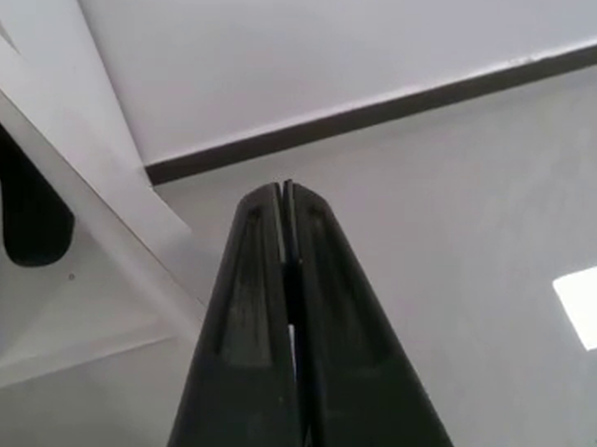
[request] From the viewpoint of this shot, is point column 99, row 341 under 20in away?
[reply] no
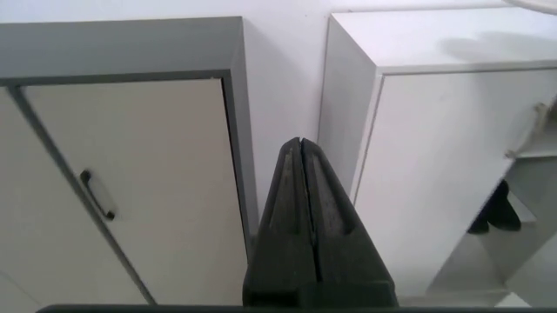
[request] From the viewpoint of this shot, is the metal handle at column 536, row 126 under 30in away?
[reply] yes
